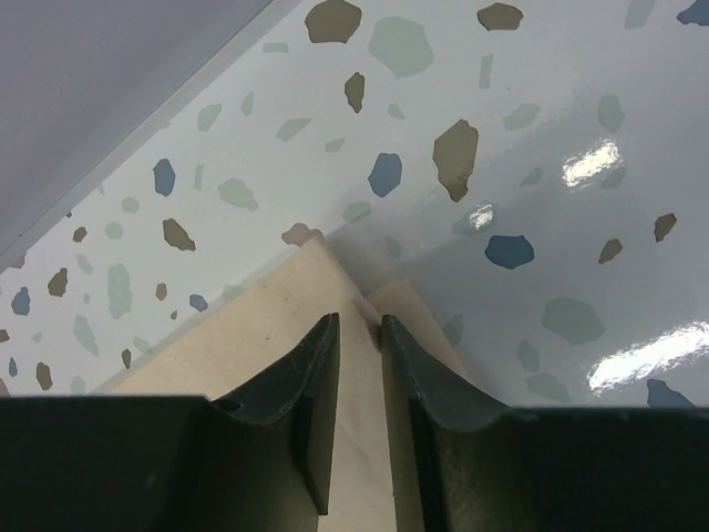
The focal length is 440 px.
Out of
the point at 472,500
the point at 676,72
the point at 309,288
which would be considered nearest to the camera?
the point at 472,500

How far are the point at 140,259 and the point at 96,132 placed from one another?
2.38 inches

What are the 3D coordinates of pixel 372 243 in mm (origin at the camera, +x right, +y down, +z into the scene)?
(4, -11, 165)

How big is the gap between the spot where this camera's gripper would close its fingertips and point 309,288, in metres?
0.030

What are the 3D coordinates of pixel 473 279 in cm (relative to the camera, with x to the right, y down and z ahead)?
(3.9, 0.2, 15.5)

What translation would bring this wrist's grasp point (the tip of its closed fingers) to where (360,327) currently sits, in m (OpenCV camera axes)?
(0.000, 0.003, 0.015)

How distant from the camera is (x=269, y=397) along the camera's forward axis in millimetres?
80

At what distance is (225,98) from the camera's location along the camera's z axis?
0.175 m

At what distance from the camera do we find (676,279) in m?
0.135

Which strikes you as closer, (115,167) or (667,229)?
(667,229)

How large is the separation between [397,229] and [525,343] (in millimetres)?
61

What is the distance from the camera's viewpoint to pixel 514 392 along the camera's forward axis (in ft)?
0.515

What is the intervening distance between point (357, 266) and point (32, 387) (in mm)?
208

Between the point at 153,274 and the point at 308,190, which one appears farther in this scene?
the point at 153,274

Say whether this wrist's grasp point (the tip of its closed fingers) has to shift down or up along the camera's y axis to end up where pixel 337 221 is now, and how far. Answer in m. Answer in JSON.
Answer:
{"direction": "up", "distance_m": 0.038}

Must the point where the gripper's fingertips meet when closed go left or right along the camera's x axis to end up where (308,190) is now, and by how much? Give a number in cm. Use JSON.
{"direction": "left", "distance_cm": 2.0}

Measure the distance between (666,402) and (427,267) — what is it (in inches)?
3.56

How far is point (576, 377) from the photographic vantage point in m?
0.149

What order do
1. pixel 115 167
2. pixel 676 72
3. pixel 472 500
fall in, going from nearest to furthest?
pixel 472 500
pixel 676 72
pixel 115 167

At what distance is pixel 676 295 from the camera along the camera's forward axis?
0.136m

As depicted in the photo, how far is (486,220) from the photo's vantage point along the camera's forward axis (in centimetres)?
15.1

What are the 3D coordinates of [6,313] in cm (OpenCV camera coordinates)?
(-19.7, 2.2, 23.8)

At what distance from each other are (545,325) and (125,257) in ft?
0.608

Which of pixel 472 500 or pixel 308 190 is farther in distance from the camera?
pixel 308 190

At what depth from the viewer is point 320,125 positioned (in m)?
0.164

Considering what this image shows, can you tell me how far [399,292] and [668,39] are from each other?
114 mm

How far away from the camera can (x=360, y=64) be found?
0.512ft
